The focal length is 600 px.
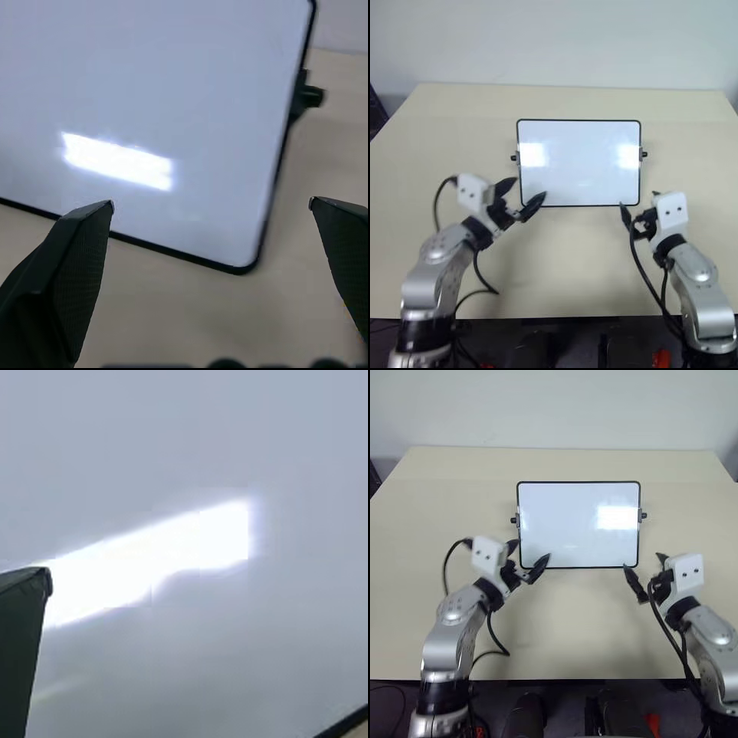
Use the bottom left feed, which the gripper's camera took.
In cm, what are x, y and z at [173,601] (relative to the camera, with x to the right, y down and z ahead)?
(-0.3, 1.5, 18.3)

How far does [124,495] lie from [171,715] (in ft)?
0.225

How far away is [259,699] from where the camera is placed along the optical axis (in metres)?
0.184

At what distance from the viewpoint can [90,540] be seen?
178mm

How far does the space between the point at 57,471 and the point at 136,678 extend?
6.6cm

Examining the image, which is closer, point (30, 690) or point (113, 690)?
point (30, 690)

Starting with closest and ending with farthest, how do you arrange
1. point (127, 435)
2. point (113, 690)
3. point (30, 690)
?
1. point (30, 690)
2. point (113, 690)
3. point (127, 435)

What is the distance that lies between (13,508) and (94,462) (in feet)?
0.099

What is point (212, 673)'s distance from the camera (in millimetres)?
180

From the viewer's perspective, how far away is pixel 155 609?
0.588 ft

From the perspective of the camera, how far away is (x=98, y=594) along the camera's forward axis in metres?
0.174

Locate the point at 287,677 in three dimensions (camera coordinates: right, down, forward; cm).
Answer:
(3.3, 4.0, 19.1)

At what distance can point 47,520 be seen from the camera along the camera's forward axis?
175 millimetres

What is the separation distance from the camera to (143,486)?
191 millimetres

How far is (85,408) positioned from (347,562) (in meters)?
0.107

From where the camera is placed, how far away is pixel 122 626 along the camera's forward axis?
0.174m

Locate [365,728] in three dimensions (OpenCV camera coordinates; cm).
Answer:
(6.0, 5.8, 19.7)

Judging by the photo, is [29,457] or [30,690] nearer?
[30,690]

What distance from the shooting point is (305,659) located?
0.195 m

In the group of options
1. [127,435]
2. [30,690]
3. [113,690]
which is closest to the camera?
[30,690]

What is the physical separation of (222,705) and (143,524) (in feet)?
0.199

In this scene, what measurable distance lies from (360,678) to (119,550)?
0.304ft

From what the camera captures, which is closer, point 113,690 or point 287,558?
point 113,690
